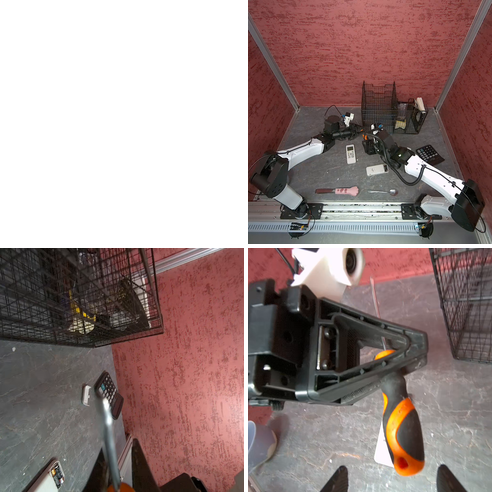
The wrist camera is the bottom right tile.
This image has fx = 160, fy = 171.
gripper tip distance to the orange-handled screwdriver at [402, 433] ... 0.9in.
